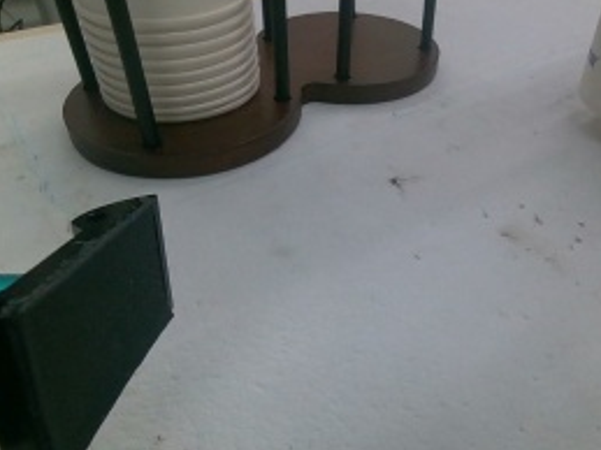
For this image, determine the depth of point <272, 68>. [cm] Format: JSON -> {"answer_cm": 26.1}
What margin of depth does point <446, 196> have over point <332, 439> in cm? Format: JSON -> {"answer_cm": 7.2}
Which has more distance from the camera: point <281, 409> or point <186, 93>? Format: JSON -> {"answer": "point <186, 93>"}
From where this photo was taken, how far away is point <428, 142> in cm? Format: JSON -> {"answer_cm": 22.9}
